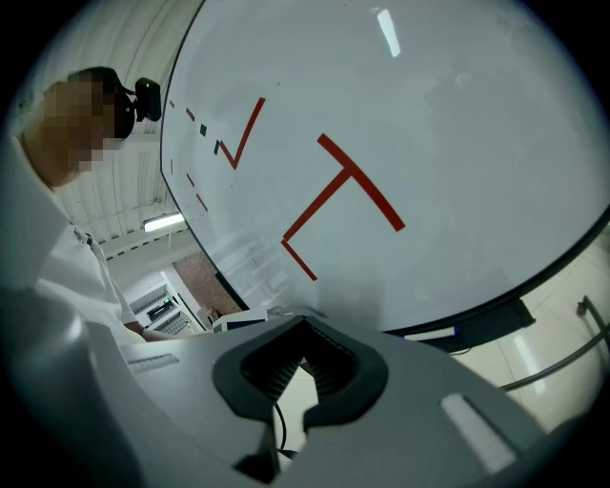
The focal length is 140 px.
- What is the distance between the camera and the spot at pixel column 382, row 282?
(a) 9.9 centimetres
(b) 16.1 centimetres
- b
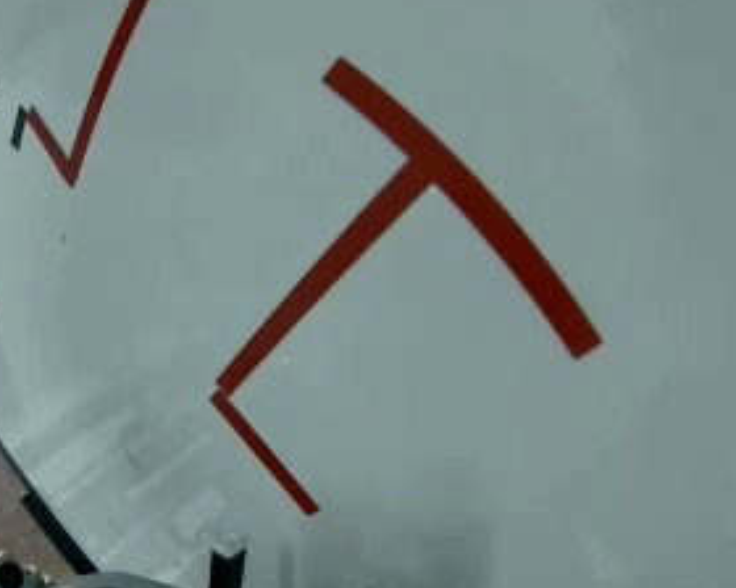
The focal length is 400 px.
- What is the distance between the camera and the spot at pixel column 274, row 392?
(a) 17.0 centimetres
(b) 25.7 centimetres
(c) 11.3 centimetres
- a
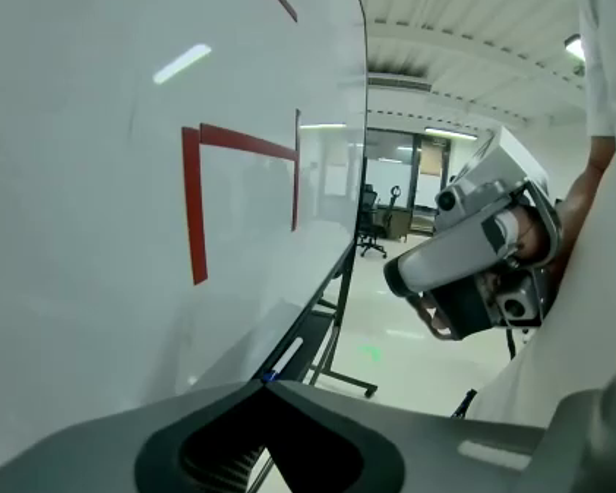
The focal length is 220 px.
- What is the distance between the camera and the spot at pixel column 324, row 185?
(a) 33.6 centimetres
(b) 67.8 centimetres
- a
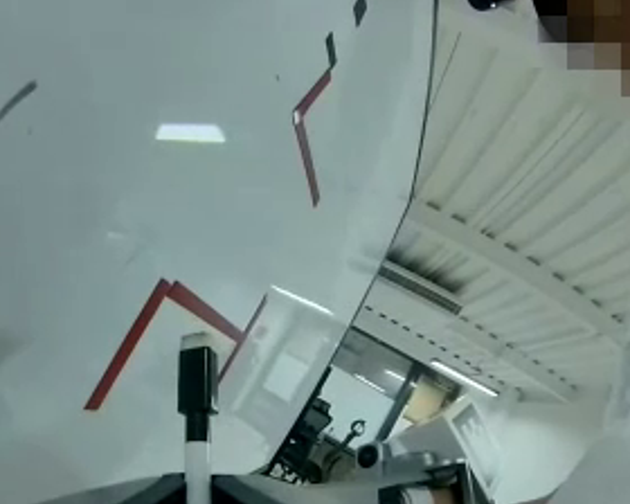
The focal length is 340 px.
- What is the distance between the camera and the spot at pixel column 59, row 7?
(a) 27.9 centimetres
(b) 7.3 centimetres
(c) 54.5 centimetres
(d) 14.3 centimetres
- b
